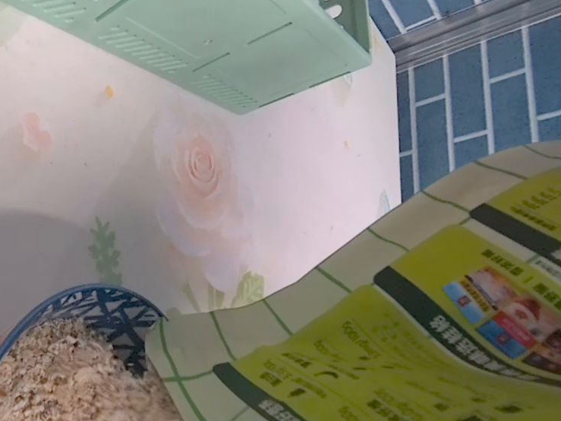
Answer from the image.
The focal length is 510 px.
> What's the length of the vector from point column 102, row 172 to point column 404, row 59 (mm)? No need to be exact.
~642 millimetres
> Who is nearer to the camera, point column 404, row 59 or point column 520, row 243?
point column 520, row 243
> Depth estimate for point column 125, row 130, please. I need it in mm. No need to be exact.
~272 millimetres
